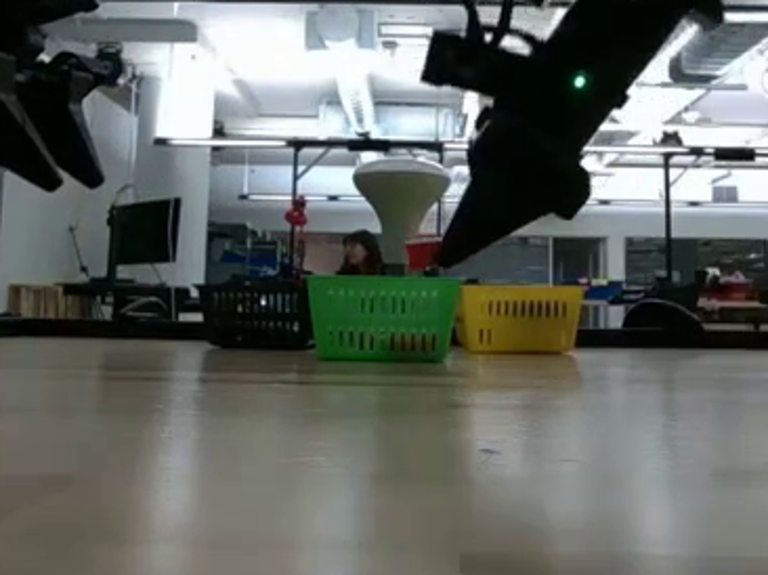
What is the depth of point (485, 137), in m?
0.334
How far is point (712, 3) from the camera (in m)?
0.371
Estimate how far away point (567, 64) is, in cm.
38.3
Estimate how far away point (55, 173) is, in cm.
39.1
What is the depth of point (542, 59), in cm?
38.6
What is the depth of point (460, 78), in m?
0.393
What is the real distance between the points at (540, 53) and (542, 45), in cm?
1.3
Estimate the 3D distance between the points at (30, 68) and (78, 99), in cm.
3.3
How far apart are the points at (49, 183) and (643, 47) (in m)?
0.344
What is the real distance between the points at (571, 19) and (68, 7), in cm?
30.5
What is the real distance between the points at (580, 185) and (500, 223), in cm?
8.4
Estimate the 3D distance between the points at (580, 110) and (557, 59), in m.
0.031
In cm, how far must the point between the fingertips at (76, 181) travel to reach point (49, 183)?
2.5
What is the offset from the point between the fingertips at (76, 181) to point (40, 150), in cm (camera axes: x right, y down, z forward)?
-0.6, -1.5, -3.0
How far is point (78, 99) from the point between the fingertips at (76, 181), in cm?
6.9
